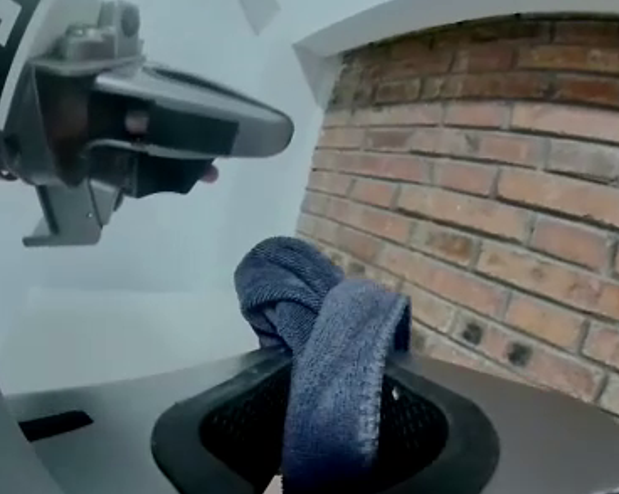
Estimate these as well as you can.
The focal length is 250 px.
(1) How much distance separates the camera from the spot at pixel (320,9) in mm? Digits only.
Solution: 434
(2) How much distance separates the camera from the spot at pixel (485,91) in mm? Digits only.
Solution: 324
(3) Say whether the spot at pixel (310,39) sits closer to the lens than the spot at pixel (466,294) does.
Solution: no
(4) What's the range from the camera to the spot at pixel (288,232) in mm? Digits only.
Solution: 694
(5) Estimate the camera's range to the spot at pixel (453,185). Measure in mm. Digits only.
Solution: 375
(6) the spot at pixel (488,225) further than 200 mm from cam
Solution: yes
